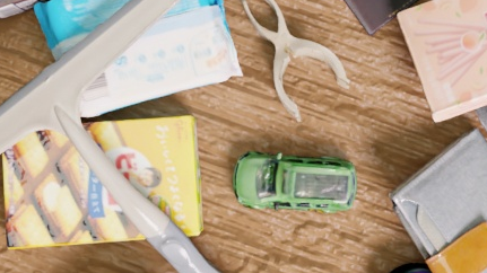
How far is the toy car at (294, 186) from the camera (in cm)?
75.4
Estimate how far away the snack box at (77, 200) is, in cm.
75.2
